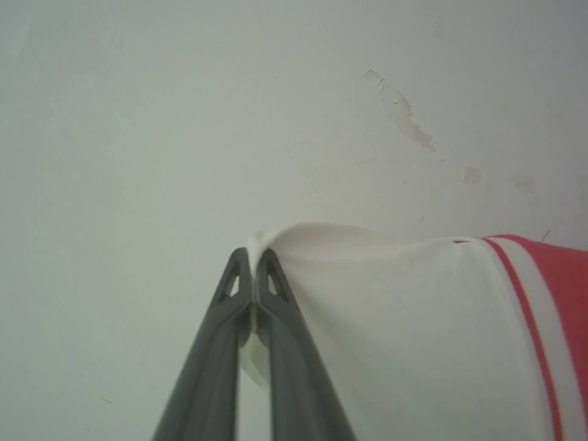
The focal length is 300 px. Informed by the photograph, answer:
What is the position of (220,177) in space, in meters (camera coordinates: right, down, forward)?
(-0.079, -0.046, 0.316)

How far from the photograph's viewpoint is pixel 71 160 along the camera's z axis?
0.295 metres

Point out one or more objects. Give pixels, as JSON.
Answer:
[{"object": "scuffed pale wall", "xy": [117, 122]}]

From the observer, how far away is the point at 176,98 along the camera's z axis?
31.0 centimetres

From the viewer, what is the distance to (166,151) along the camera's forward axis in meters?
0.309

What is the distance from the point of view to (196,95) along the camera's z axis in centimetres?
31.2

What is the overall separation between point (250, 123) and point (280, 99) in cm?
4.1

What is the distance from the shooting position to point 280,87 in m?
0.321

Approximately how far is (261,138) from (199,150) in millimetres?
67

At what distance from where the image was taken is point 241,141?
0.318 metres

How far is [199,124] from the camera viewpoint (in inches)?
12.32

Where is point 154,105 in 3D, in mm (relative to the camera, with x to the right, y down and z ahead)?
(-152, -125, 309)

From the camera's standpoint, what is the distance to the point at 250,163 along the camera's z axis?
0.319 m
